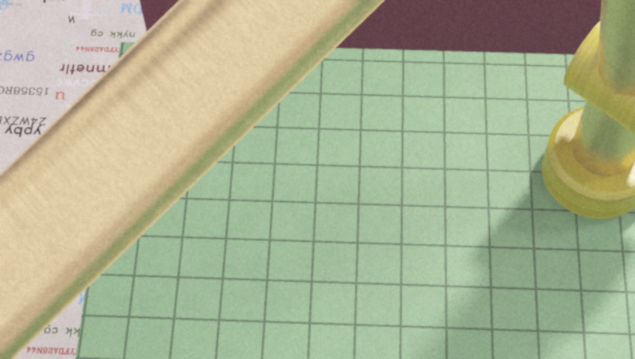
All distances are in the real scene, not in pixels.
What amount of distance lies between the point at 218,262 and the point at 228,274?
0.01 metres

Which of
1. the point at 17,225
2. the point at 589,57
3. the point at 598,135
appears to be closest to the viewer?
the point at 17,225

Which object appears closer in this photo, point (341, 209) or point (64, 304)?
point (64, 304)

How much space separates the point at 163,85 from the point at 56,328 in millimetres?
1259

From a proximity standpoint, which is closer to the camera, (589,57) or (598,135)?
(589,57)

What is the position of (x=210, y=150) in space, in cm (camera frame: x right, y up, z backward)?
(-3.1, 0.8, -36.1)

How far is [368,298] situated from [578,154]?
165mm

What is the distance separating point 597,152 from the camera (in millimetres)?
780

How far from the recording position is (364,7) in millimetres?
363

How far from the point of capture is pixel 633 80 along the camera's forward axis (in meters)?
0.69

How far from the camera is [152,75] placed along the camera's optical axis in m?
0.35

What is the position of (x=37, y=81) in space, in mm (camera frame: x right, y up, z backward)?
(-393, 138, -1738)

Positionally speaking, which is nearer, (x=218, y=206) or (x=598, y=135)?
(x=598, y=135)

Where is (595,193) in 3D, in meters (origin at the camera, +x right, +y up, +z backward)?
(0.179, -0.009, -0.797)

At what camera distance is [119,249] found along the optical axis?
36.6cm

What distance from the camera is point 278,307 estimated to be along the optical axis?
0.80 meters

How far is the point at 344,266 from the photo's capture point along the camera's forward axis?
81.1 centimetres

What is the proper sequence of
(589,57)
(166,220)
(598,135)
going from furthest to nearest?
(166,220) > (598,135) > (589,57)

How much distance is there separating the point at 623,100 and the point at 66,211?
17.45 inches

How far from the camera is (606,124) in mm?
751

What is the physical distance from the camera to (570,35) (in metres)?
1.05

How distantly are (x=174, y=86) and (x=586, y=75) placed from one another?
423 millimetres

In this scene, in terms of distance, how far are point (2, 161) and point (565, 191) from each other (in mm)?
1048
